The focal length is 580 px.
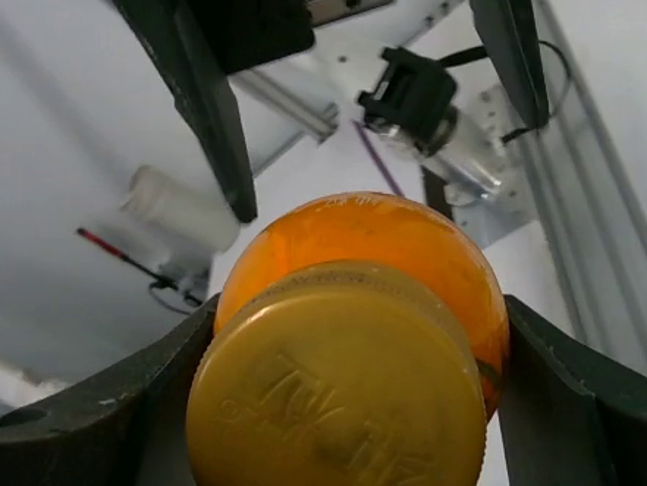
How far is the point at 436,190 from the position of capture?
2.082 feet

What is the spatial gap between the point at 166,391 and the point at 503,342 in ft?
0.210

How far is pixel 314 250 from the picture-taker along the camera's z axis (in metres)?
0.108

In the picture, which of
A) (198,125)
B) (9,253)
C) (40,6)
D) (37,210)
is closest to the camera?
(198,125)

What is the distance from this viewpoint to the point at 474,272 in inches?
4.39

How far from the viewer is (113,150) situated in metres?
0.960

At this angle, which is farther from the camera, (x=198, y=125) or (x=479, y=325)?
(x=198, y=125)

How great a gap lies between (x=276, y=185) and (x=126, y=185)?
26.3 cm

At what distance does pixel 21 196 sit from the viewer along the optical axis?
1.035 meters

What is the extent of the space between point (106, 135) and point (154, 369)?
0.913m

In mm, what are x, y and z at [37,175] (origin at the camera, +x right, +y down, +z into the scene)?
(-477, -114, 998)

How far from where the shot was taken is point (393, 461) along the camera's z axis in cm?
8.0

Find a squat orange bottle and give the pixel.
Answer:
(364, 263)

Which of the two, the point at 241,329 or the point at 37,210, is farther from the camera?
the point at 37,210

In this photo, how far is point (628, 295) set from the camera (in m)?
0.419

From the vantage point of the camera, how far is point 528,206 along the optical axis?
0.529 m

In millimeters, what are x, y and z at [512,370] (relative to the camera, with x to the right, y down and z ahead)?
(39, 26, 116)

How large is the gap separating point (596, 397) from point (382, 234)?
47mm
